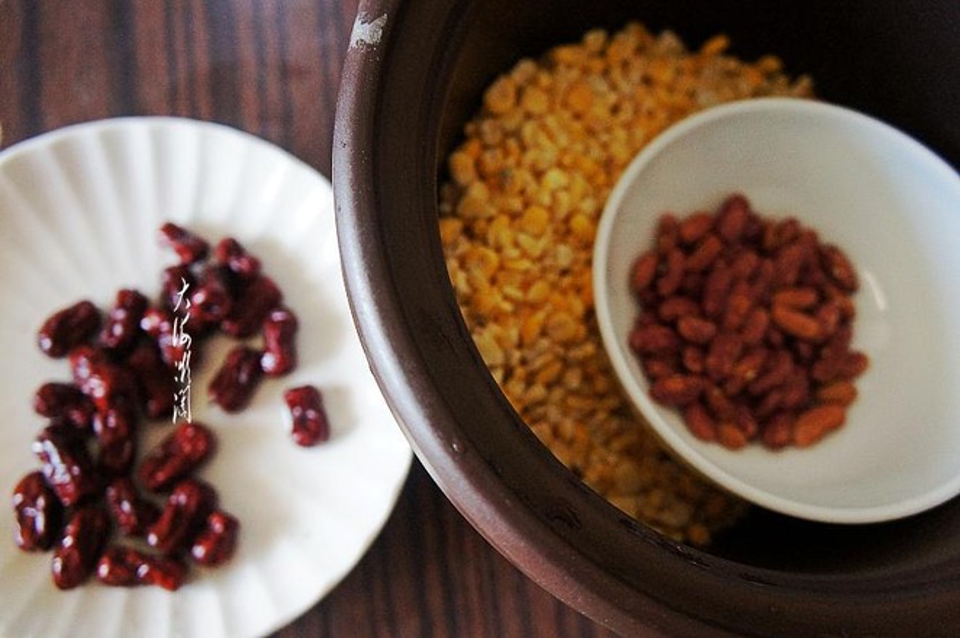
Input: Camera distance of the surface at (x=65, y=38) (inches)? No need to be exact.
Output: 19 inches
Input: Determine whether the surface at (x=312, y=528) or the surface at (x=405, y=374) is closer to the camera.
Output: the surface at (x=405, y=374)
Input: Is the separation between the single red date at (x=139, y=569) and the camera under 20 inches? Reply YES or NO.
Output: YES
